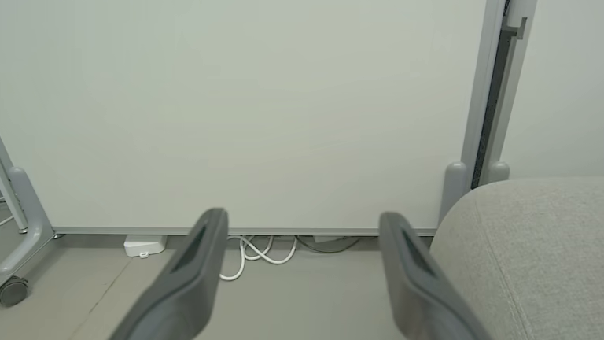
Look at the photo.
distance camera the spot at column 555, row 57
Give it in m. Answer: roughly 0.644 m
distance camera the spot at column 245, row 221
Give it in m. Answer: roughly 0.868 m
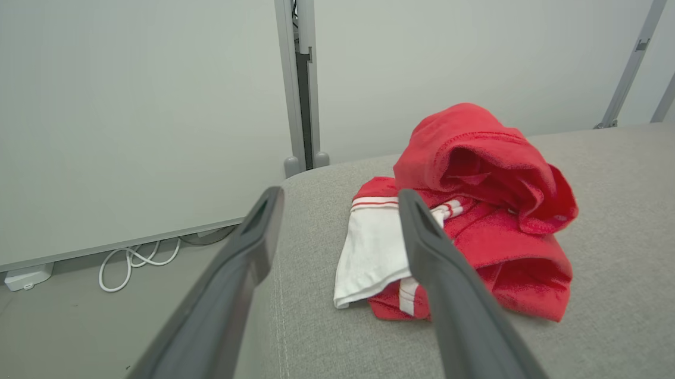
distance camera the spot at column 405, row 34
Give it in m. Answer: roughly 0.652 m
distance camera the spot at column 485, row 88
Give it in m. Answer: roughly 0.793 m
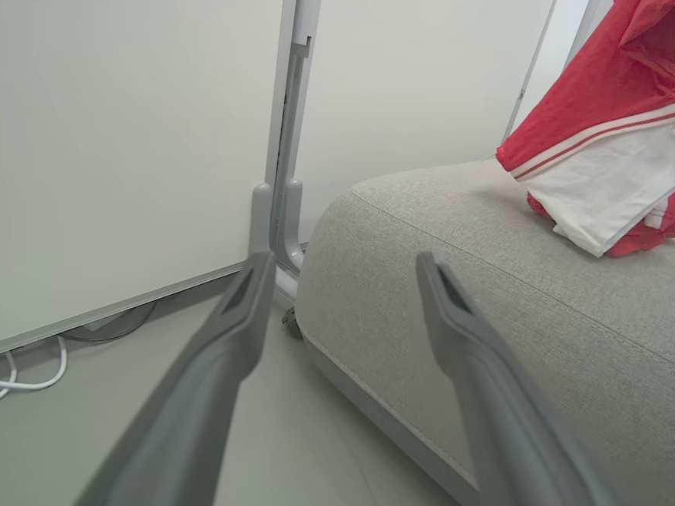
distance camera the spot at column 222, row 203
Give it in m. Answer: roughly 0.662 m
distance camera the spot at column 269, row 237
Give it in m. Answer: roughly 0.795 m
